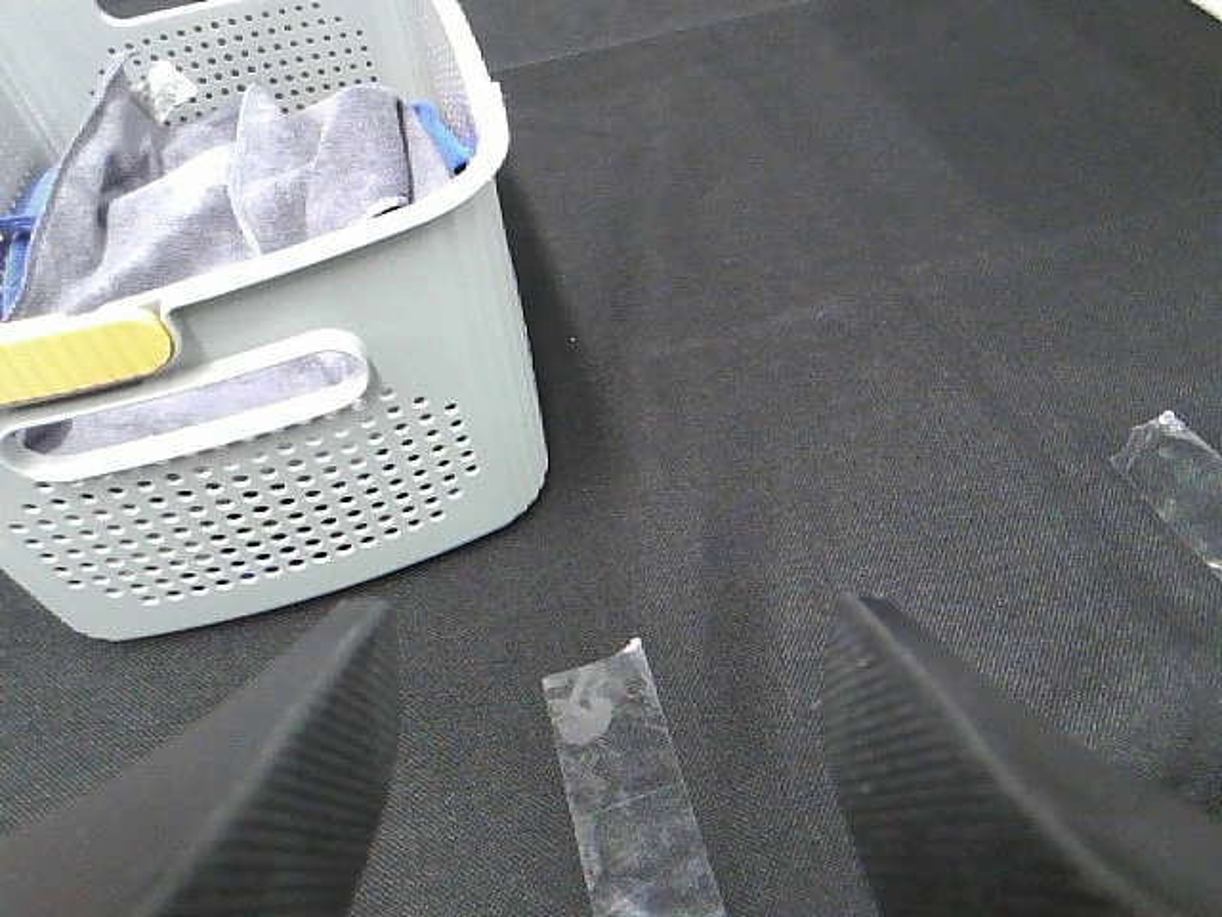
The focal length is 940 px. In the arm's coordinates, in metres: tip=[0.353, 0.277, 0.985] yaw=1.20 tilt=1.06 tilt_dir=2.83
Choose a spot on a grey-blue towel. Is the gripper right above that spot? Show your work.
Grey-blue towel: at (212, 191)
Where the gripper would land: below the picture
Offset right in the picture: about -0.212 m
Offset up in the picture: about 0.339 m
Picture right, in the arm's axes = (cos(yaw), sin(yaw)) = (cos(1.20), sin(1.20)) = (0.362, 0.932)
Picture up, in the arm's axes = (-sin(yaw), cos(yaw)) = (-0.932, 0.362)
Move = offset right * picture right + offset up * picture up = -0.212 * (0.362, 0.932) + 0.339 * (-0.932, 0.362) = (-0.393, -0.075) m
New position = tip + move = (0.353, 0.277) + (-0.393, -0.075) = (-0.040, 0.202) m
Distance to move = sqrt((-0.393)^2 + (-0.075)^2) = 0.400 m
Lined up (within 0.02 m)? 0.400 >= 0.02, so no
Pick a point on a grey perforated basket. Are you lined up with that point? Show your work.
Grey perforated basket: at (289, 497)
Where the gripper would land: below the picture
Offset right in the picture: about -0.141 m
Offset up in the picture: about 0.162 m
Picture right, in the arm's axes = (cos(yaw), sin(yaw)) = (cos(1.20), sin(1.20)) = (0.362, 0.932)
Picture up, in the arm's axes = (-sin(yaw), cos(yaw)) = (-0.932, 0.362)
Move = offset right * picture right + offset up * picture up = -0.141 * (0.362, 0.932) + 0.162 * (-0.932, 0.362) = (-0.202, -0.073) m
New position = tip + move = (0.353, 0.277) + (-0.202, -0.073) = (0.151, 0.204) m
Distance to move = sqrt((-0.202)^2 + (-0.073)^2) = 0.215 m
Lined up (within 0.02 m)? 0.215 >= 0.02, so no
